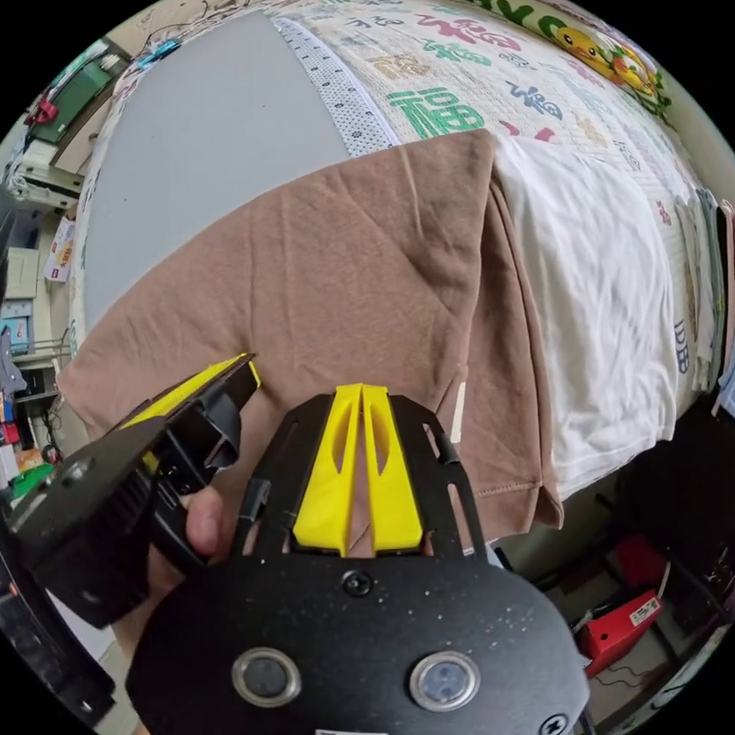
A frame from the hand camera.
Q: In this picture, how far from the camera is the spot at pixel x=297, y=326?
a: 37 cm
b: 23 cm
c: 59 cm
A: b: 23 cm
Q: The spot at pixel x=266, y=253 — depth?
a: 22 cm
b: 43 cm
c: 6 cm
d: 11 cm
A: a: 22 cm
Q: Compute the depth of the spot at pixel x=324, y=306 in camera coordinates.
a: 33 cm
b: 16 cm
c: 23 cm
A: c: 23 cm
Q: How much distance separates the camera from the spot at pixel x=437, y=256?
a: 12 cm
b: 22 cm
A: b: 22 cm
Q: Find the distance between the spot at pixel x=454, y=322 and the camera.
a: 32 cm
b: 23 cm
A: b: 23 cm
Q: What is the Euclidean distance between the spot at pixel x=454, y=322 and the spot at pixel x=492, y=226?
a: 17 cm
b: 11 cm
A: b: 11 cm
